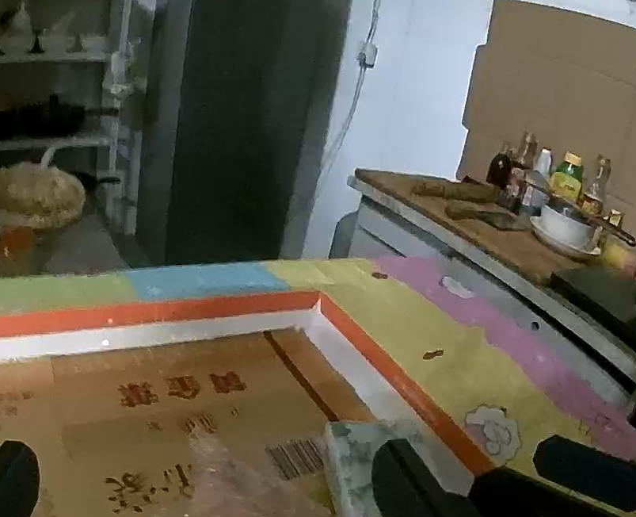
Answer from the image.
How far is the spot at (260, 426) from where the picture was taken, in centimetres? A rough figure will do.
26 cm
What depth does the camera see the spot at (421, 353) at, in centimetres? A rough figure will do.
37 cm
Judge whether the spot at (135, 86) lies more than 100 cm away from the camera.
yes
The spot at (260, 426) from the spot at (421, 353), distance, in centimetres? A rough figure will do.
16 cm
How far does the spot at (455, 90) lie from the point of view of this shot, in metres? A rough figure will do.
1.64 m
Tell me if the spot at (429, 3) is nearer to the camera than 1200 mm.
no
